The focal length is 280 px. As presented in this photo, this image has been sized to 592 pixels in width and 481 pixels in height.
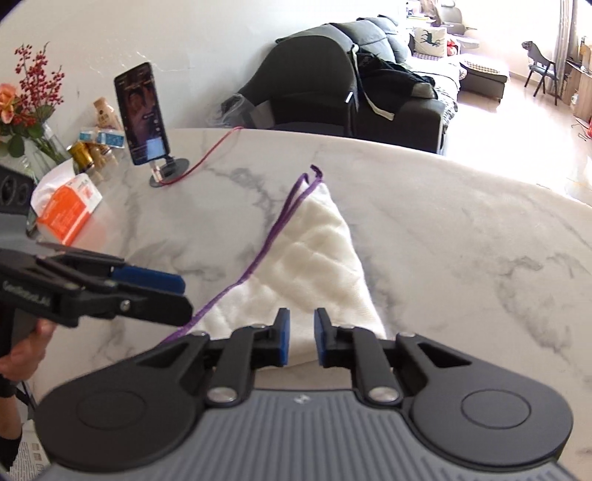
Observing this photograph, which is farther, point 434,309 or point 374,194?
point 374,194

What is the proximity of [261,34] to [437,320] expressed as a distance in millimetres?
1107

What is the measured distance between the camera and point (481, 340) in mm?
156

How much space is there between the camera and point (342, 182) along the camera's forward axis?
0.315m

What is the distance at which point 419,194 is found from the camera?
0.260m

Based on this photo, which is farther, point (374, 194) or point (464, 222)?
point (374, 194)

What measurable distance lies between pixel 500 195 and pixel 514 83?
62.44 inches

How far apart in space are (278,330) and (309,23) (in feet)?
4.339

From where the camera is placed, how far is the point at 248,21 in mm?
749

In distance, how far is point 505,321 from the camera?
0.154 meters

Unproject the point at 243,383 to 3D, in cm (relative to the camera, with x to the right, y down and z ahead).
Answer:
(-1.5, 3.3, 6.1)

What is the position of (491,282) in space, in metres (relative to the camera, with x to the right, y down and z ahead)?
(0.141, 0.026, 0.175)

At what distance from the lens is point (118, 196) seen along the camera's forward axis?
0.423 meters

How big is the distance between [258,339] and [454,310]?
15.0cm

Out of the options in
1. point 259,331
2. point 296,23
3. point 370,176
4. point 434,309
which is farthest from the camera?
point 296,23

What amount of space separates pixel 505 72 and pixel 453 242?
1442 mm

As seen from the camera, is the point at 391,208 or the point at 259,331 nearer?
the point at 259,331

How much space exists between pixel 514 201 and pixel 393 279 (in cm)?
14.5

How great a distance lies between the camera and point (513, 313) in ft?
0.504

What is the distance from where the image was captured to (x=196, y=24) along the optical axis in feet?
2.063

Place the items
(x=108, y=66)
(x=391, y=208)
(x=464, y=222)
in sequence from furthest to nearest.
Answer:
(x=108, y=66) → (x=391, y=208) → (x=464, y=222)

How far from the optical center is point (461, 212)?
224 millimetres

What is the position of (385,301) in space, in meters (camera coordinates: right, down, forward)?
(0.063, 0.041, 0.209)
